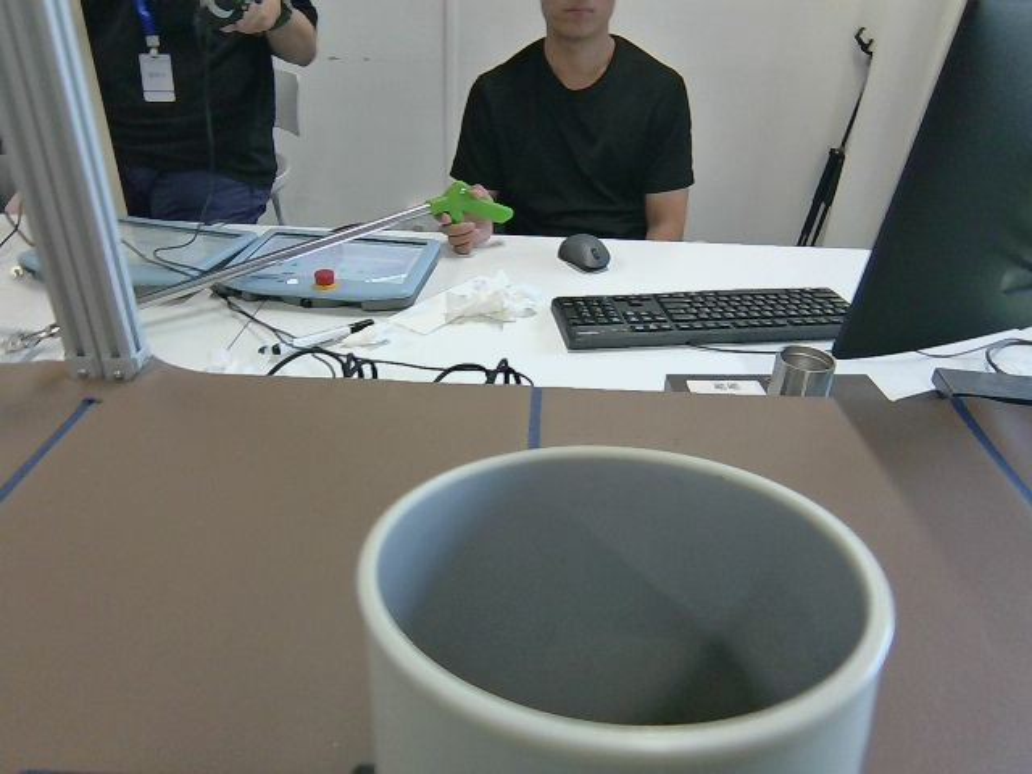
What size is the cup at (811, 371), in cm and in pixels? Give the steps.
Actual size ≈ 5.4 cm
Edge pixels: (774, 369), (832, 373)
Apparent size = √((832 − 774)² + (373 − 369)²) = 58 px
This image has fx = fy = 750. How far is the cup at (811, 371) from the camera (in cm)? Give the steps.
Depth = focal length × actual size / apparent size = 750 × 5.4 / 58 = 69.8 cm
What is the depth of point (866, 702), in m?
0.120
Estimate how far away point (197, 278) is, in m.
1.041
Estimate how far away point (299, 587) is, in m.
0.491
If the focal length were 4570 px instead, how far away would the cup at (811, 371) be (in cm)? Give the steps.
Depth = focal length × actual size / apparent size = 4570 × 5.4 / 58 = 425.5 cm
